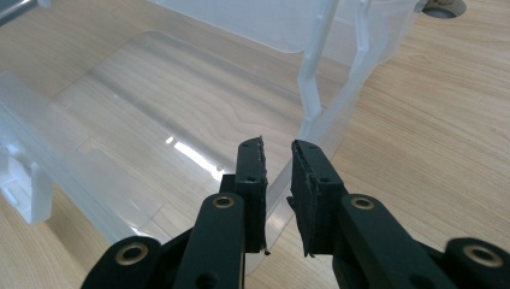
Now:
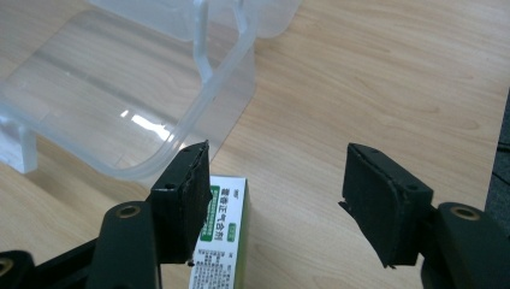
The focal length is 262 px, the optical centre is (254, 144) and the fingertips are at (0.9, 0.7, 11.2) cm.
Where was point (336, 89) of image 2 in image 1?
[462, 143]
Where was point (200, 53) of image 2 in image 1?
[309, 73]
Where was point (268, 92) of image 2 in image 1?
[361, 138]
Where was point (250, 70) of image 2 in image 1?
[353, 106]
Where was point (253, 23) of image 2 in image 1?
[377, 38]
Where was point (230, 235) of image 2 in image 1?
out of view
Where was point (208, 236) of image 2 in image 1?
out of view
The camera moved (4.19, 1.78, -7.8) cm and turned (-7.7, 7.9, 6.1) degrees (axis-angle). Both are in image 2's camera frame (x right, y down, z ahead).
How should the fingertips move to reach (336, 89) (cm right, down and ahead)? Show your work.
Match in image 1: (462, 143)
Lens distortion: small
Corrected for the turn = (462, 143) rotated by (7.7, -7.9, -6.1) degrees = (408, 91)
Parallax in x = 408 - 336 = 72 px
Pixels from centre = 408 - 254 = 154 px
Depth = (focal length * move right - pixels from centre * move ahead) / parallax = (262 * 4.19 - 154 * (-7.8)) / 72 = (1097.78 - (-1201.2)) / 72 = 2298.98 / 72 = 31.9 cm
Right of the camera = (x - centre x) * depth / focal length = (336 - 254) * 31.9 / 262 = 10.0 cm
Down from the camera = (y - centre y) * depth / focal length = (89 - 144) * 31.9 / 262 = -6.7 cm
From the fingertips = (right, down, depth) - fingertips = (10.0, -6.7, 31.9) - (0.9, 0.7, 11.2) = (9.1, -7.4, 20.7) cm
Between the fingers? no
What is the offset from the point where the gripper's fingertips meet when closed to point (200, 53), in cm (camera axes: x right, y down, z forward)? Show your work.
Match in image 1: (309, 73)
Lens distortion: small
Corrected for the turn = (309, 73) rotated by (7.7, -7.9, -6.1) degrees = (264, 31)
Parallax in x = 264 - 200 = 64 px
Pixels from centre = 264 - 254 = 10 px
Depth = (focal length * move right - pixels from centre * move ahead) / parallax = (262 * 4.19 - 10 * (-7.8)) / 64 = (1097.78 - (-78)) / 64 = 1175.78 / 64 = 18.4 cm
Right of the camera = (x - centre x) * depth / focal length = (200 - 254) * 18.4 / 262 = -3.8 cm
Down from the camera = (y - centre y) * depth / focal length = (53 - 144) * 18.4 / 262 = -6.4 cm
From the fingertips = (right, down, depth) - fingertips = (-3.8, -6.4, 18.4) - (0.9, 0.7, 11.2) = (-4.7, -7.1, 7.2) cm
Between the fingers? no
